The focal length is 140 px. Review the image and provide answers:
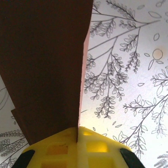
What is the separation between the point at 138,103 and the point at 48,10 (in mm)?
98

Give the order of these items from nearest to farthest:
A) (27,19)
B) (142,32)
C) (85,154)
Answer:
(85,154)
(27,19)
(142,32)

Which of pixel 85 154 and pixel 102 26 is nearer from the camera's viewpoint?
pixel 85 154

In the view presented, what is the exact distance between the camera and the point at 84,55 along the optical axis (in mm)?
101

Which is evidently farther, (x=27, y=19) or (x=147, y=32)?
(x=147, y=32)

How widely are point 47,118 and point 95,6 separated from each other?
0.09 meters

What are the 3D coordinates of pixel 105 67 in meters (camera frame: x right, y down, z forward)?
(0.016, -0.013, 0.105)

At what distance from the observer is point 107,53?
10.5 cm

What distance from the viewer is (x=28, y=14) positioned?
9.0 cm

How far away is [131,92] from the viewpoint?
111 millimetres

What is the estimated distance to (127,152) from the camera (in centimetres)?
6.2

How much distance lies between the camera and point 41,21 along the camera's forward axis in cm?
9.2

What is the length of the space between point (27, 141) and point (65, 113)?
0.113ft

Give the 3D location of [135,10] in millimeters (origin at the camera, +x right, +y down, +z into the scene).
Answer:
(40, -57, 108)

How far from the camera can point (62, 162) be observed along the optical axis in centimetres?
5.8

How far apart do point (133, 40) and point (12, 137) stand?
11.6 cm

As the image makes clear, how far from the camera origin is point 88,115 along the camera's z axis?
10.5 centimetres

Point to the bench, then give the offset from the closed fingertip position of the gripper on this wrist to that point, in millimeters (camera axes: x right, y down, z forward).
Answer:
(143,87), offset (53, -32, 19)

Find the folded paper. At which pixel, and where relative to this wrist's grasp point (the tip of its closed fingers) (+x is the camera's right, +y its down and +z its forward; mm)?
(42,70), offset (-25, -44, 2)
